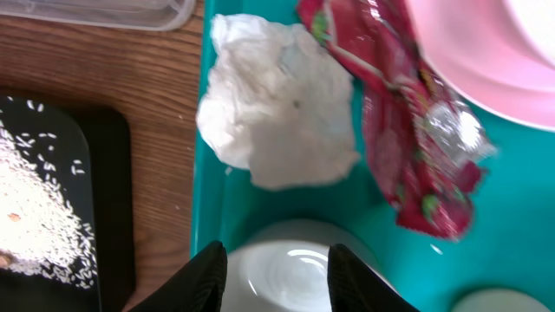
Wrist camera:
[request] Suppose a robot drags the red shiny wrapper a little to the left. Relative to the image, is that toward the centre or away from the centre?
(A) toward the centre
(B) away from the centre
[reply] (A) toward the centre
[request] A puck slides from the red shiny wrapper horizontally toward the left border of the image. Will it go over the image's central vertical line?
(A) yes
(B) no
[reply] (A) yes
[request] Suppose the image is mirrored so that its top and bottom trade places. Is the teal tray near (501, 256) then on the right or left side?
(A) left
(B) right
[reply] (B) right
